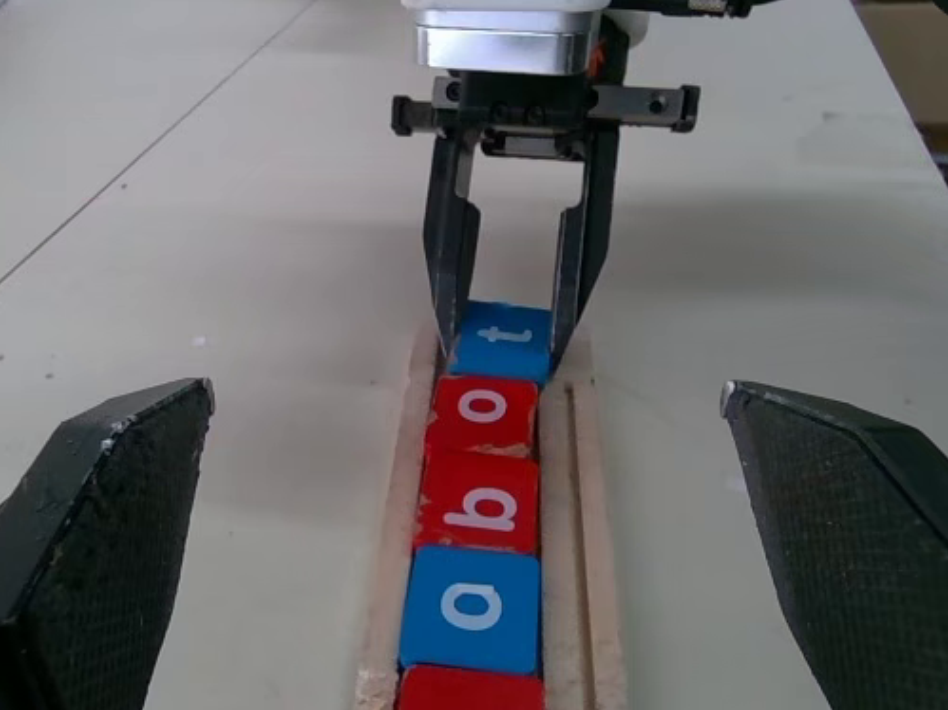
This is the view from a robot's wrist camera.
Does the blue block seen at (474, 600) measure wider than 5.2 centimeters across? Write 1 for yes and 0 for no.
0
